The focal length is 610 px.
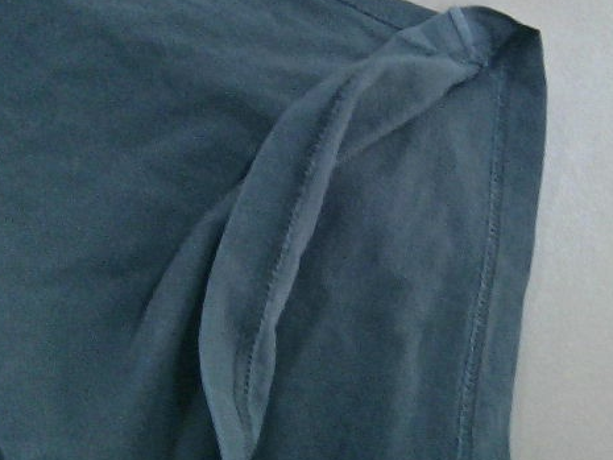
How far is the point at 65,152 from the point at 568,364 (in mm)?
206

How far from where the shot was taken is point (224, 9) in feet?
0.837

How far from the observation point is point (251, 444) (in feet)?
0.691

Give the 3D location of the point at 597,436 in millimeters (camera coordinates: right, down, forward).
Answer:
(109, 78, 224)

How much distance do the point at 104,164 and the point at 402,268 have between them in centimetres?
11.8

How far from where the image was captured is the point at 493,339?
0.230 meters

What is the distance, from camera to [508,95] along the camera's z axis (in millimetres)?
259

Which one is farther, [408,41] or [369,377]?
[408,41]

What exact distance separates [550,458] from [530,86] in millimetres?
152

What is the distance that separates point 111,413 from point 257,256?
0.070m

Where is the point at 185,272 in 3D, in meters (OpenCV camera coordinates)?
(-0.043, 0.015, 0.220)

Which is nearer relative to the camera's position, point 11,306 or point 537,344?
point 11,306

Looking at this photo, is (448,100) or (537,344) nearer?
(537,344)

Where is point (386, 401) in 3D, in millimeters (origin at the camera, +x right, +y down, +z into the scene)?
(29, 61, 218)

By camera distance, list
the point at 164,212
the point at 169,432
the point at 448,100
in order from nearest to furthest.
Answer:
the point at 169,432 → the point at 164,212 → the point at 448,100

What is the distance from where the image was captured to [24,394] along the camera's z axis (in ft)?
0.667

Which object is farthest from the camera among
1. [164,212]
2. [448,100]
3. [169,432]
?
[448,100]

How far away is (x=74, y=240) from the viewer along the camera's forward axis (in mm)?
220

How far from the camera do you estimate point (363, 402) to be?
217 millimetres

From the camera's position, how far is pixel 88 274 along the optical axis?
0.715 feet

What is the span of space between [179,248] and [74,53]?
89 millimetres

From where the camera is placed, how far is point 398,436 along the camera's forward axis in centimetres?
21.4

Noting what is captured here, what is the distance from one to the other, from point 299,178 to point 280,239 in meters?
0.025
